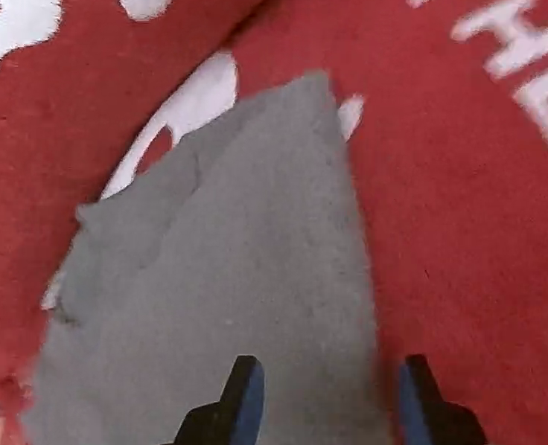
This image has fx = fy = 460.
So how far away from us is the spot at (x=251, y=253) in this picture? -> 16.9 cm.
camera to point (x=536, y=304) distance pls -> 10.1 cm.
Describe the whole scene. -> A piece of grey cloth lies on a red fabric surface with white printed markings. Two dark gripper fingers reach in from the bottom edge, and the picture is somewhat blurry.
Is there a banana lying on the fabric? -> No, there is no banana in view.
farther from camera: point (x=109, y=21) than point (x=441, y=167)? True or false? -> True.
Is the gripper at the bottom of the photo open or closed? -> Open
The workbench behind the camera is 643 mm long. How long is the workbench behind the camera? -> The workbench is 643 mm long.
